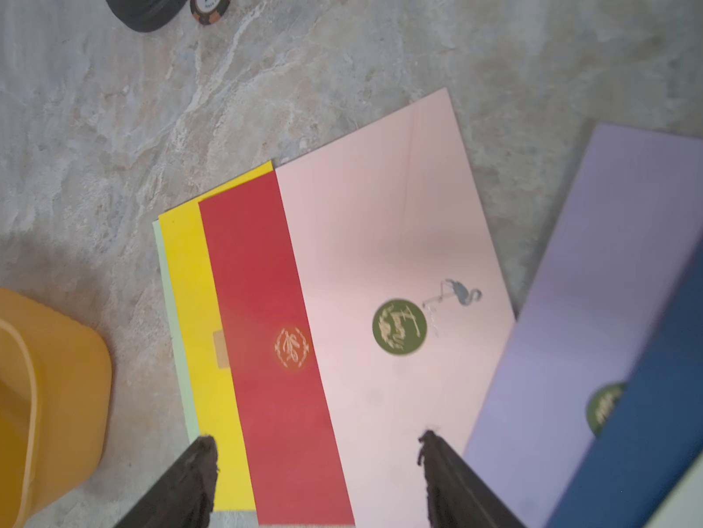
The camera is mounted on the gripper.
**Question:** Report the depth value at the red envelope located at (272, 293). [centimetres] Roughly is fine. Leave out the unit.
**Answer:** 20

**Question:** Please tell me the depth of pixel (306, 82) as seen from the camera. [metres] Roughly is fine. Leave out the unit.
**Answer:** 0.20

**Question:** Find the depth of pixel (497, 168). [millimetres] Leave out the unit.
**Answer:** 171

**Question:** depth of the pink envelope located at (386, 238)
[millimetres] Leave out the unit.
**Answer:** 184

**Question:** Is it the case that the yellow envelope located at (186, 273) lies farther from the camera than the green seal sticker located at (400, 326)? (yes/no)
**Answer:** Yes.

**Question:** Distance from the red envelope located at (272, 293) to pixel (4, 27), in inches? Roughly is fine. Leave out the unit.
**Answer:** 19

